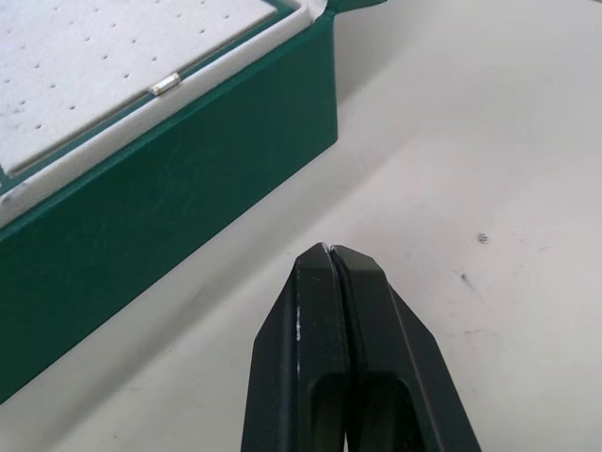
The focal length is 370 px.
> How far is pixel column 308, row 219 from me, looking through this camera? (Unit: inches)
5.7
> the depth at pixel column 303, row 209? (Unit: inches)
5.8
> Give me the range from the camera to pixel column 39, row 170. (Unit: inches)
3.8
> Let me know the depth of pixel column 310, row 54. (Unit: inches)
4.9
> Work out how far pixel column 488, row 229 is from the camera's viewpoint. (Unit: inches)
5.3
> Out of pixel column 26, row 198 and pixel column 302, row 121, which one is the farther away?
pixel column 302, row 121
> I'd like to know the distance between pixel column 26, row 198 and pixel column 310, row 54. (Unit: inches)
3.8
